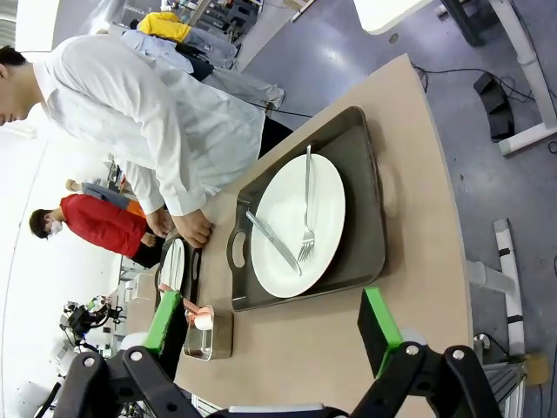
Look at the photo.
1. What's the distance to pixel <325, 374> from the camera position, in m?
0.426 meters
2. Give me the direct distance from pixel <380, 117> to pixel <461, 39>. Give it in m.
1.244 meters
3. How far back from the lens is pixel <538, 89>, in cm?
63.6 centimeters
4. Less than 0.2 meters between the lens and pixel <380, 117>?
Nope
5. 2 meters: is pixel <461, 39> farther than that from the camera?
Nope
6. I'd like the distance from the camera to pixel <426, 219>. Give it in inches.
14.3 inches
